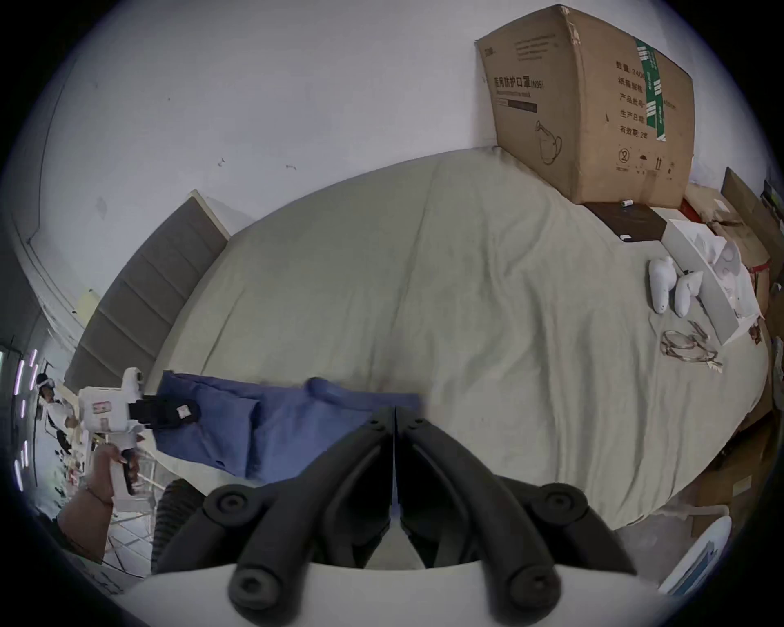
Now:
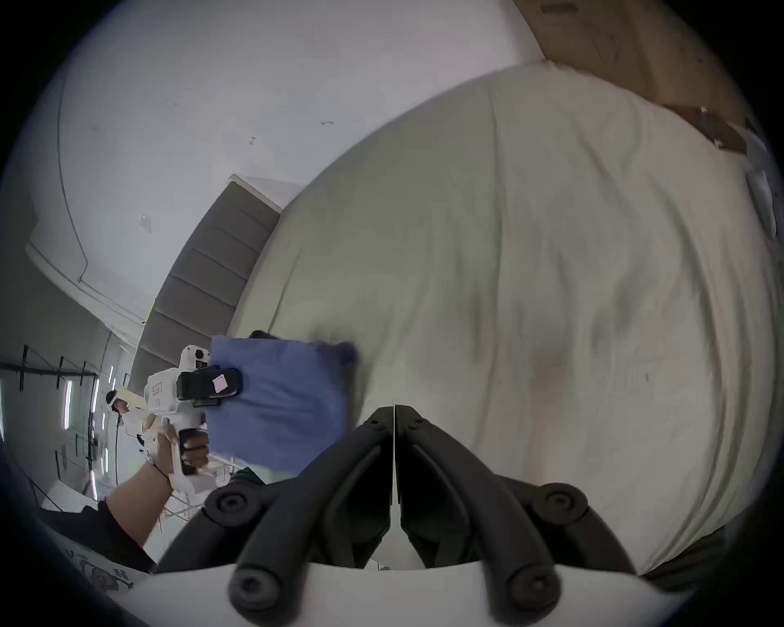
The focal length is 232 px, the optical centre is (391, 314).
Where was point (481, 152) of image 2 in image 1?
[404, 234]
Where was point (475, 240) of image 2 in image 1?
[376, 313]
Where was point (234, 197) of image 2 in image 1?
[190, 213]
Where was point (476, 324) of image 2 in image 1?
[364, 376]
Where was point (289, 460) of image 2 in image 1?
[220, 465]
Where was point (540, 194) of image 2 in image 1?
[434, 282]
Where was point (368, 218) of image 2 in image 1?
[303, 274]
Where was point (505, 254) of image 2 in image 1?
[395, 327]
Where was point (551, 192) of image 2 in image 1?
[443, 280]
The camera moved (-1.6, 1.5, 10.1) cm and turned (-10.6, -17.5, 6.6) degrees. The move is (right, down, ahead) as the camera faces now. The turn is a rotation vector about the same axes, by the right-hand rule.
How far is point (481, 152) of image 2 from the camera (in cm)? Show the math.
Match in image 1: (404, 234)
Lens distortion: too large to triangulate
Estimated depth ≈ 33.2 cm
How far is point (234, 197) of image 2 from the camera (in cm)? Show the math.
Match in image 1: (190, 213)
Lens distortion: too large to triangulate
Estimated depth ≈ 93.7 cm
